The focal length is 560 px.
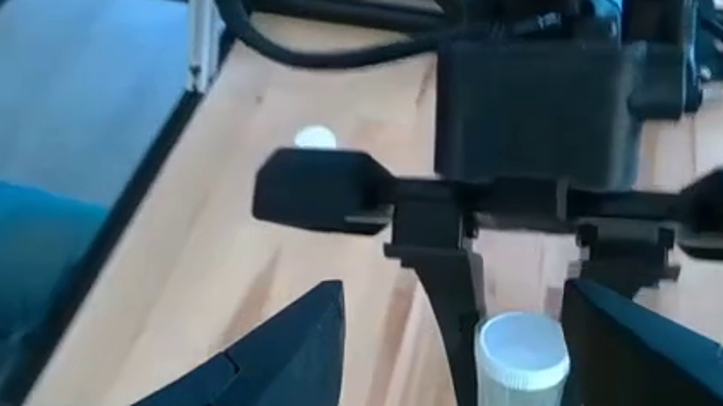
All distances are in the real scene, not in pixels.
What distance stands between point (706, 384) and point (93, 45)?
5.979 feet

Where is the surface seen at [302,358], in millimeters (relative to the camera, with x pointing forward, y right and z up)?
(76, -8, -21)

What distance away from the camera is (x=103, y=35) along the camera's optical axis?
5.421 ft

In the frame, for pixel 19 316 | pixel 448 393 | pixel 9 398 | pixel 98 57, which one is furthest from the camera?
pixel 98 57

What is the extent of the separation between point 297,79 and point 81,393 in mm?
291

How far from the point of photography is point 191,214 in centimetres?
43.7

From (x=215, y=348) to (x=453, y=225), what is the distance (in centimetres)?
25.8

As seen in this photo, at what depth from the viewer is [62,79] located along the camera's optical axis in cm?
157.5

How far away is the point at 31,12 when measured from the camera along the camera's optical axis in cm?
174.4

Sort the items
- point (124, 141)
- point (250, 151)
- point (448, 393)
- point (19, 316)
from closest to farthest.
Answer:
point (448, 393) → point (250, 151) → point (19, 316) → point (124, 141)

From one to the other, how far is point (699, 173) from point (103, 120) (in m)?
1.42

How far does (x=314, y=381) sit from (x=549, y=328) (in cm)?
9.8

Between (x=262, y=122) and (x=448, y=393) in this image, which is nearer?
(x=448, y=393)

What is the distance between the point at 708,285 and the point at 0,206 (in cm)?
72.0

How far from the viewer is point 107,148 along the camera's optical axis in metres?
1.43

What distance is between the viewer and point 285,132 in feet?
1.53

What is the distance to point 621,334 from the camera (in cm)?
7.9

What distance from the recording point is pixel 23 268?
61.8 centimetres

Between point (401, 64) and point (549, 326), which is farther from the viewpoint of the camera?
point (401, 64)

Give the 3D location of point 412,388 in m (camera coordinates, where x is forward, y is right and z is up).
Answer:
(0.348, 0.033, -0.117)

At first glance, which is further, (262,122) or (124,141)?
(124,141)

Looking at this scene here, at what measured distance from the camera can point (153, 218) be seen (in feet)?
1.44

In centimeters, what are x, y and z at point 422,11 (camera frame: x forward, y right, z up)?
(50.5, 5.7, 17.5)
